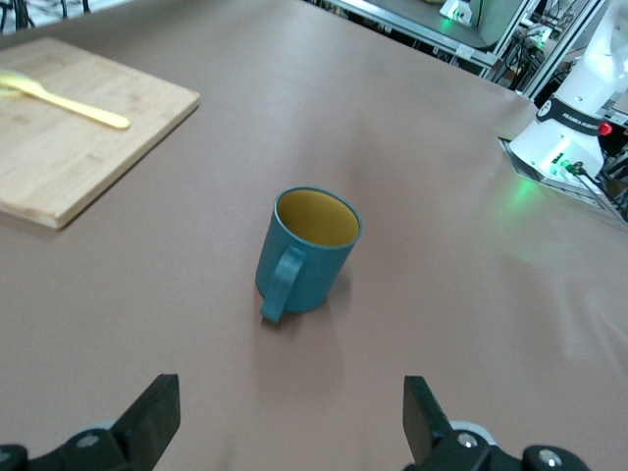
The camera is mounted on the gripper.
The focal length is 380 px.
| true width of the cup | 7 cm |
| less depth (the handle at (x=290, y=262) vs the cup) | the handle |
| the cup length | 12 cm |
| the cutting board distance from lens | 40 cm |
